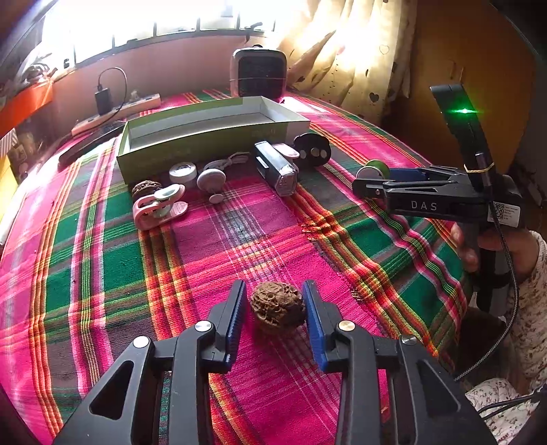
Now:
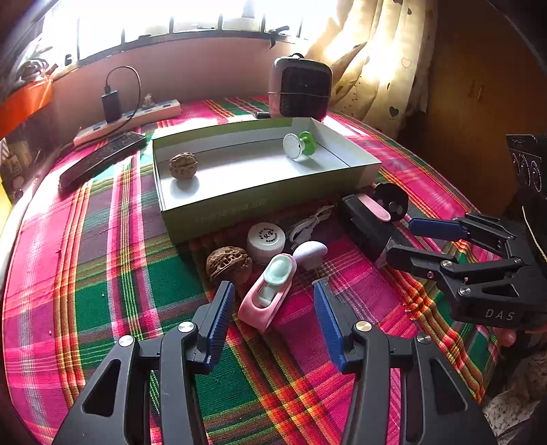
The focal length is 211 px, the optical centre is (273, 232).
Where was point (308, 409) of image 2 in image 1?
[177, 293]
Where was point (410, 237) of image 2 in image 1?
[333, 179]
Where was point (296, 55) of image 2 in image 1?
[257, 46]
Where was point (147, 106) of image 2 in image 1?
[132, 100]
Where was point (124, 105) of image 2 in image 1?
[114, 100]
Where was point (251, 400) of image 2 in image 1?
[139, 280]
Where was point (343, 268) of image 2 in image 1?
[245, 194]
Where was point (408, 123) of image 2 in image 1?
[392, 108]
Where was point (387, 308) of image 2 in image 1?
[280, 226]
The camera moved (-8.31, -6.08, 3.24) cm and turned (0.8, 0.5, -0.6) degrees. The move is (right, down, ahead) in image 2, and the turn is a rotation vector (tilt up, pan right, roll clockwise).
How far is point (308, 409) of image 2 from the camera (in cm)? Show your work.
Same point in image 1: (177, 293)
Lens distortion: too large to triangulate
Depth ≈ 8.8 cm
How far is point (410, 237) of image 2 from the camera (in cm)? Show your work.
Same point in image 1: (333, 179)
Lens distortion: too large to triangulate
Depth ≈ 19.4 cm
